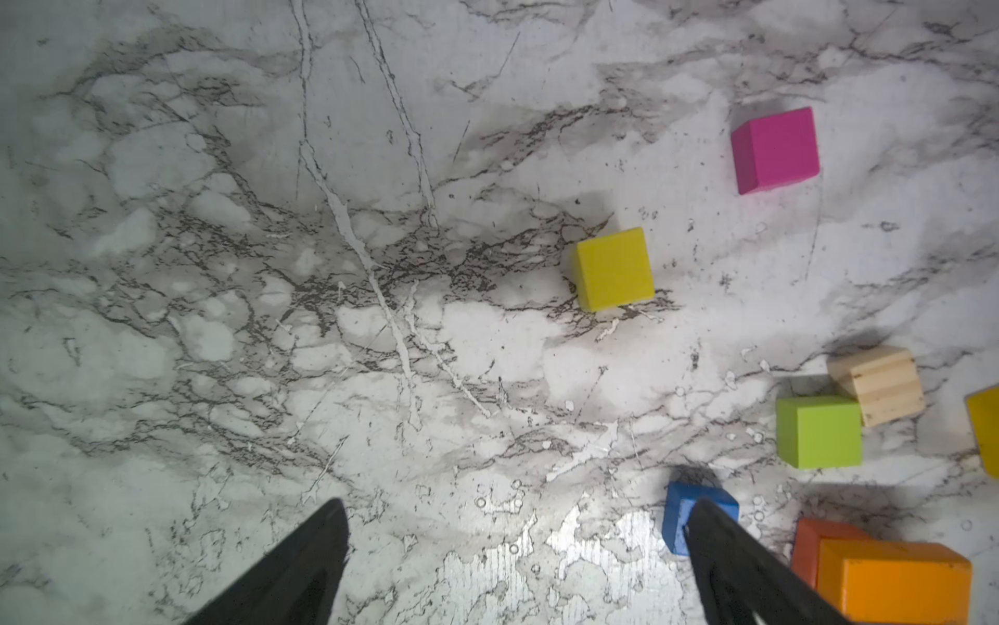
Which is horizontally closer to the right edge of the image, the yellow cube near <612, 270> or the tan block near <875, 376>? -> the tan block
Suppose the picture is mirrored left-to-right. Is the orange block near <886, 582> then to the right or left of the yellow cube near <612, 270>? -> left
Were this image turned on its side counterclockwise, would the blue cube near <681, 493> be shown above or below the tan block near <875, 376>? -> below
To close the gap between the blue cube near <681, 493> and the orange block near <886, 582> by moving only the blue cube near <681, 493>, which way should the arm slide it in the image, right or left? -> right
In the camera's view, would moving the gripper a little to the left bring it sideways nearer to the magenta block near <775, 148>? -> no
